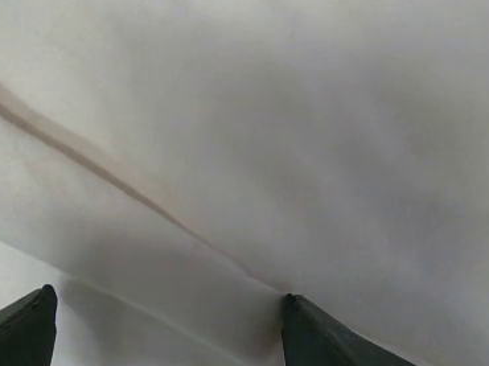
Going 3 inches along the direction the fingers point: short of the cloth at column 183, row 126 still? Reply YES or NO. NO
